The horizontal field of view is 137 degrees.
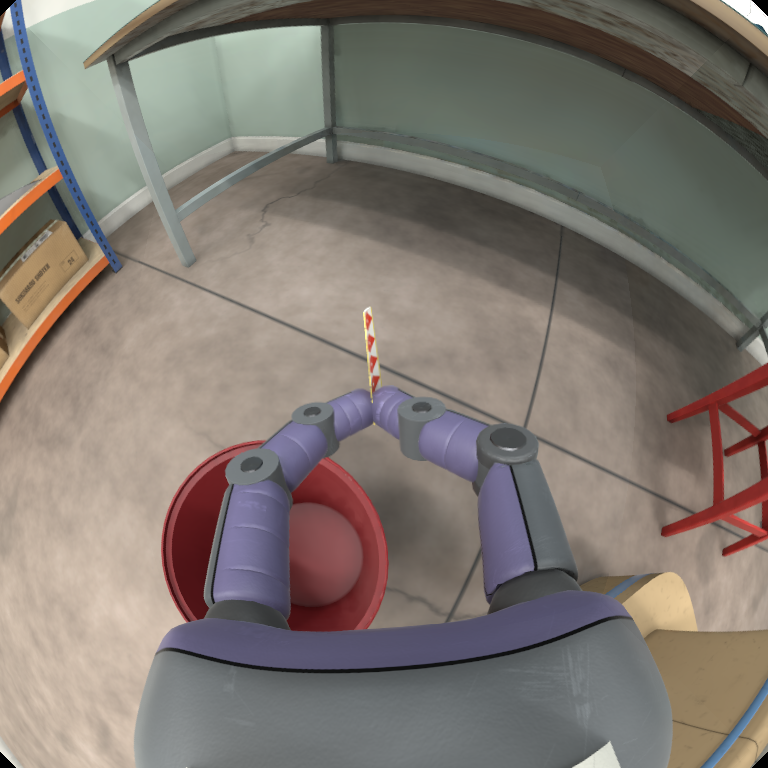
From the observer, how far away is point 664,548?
48.4 centimetres

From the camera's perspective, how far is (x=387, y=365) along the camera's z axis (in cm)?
70.5

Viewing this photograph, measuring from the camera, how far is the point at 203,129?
3.903 feet

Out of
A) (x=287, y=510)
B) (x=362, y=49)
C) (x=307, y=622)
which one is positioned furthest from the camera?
(x=362, y=49)

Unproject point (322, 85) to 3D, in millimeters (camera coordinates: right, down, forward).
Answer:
(-262, -1273, 928)

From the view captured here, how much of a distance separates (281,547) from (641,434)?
89.7 centimetres

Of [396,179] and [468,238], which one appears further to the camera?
[396,179]

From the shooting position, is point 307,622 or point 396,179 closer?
point 307,622

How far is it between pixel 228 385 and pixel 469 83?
131.8 cm

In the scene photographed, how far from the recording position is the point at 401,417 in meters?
0.109

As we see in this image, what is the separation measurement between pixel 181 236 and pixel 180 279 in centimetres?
14.0

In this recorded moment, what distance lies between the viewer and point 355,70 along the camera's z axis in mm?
891

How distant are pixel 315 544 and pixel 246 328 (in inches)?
21.02

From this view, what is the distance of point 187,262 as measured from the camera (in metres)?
0.855

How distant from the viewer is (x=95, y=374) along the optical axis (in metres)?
0.662

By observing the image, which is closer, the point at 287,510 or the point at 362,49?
the point at 287,510

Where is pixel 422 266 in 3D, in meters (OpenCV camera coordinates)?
(0.111, -0.339, 0.880)

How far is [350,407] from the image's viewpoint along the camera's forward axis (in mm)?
122

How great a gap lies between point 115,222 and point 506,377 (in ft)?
5.945

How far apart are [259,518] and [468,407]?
0.627 m

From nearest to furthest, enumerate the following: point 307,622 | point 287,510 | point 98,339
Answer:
point 287,510, point 307,622, point 98,339

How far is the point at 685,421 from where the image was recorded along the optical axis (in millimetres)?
654

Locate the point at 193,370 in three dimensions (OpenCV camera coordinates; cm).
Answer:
(-46.0, -3.3, 68.1)
